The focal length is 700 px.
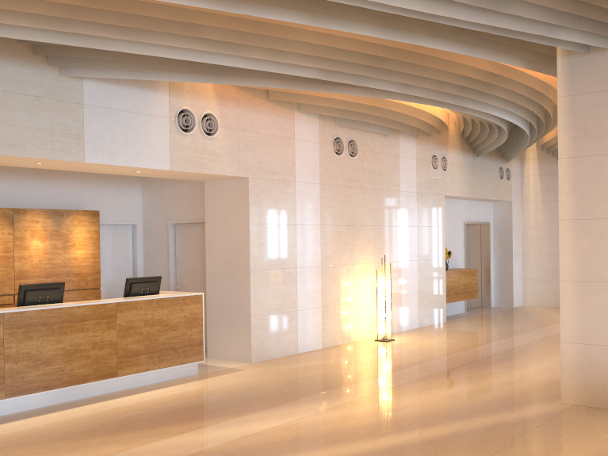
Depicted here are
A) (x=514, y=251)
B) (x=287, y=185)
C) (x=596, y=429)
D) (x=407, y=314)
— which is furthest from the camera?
(x=514, y=251)

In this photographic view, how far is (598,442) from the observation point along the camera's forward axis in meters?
5.67

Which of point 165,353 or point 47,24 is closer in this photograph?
point 47,24

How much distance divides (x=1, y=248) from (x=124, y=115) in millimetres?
2723

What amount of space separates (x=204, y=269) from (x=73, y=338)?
338 cm

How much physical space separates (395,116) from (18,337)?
7259 mm

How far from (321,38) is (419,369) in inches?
172

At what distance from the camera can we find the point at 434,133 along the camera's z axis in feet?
46.2

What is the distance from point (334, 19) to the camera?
6050mm

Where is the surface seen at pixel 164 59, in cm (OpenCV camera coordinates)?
(-152, -183, 779)

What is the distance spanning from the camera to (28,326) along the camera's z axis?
730cm

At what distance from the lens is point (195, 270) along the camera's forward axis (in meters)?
11.0

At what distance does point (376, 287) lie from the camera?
12296 mm

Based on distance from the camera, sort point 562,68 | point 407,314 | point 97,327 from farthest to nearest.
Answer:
point 407,314 → point 97,327 → point 562,68

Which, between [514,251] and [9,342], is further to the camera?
[514,251]

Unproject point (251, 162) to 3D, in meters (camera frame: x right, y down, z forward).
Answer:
(-0.73, -0.92, 9.93)

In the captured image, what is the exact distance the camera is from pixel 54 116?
24.9 feet

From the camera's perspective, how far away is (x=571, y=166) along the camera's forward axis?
23.0 feet

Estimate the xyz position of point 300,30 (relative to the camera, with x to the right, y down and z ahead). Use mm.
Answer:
(-30, -2020, 7267)

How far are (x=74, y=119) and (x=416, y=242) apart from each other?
745 centimetres

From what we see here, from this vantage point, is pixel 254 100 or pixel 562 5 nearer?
pixel 562 5

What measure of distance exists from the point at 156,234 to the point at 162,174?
7.85 feet

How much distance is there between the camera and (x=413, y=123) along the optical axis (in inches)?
500
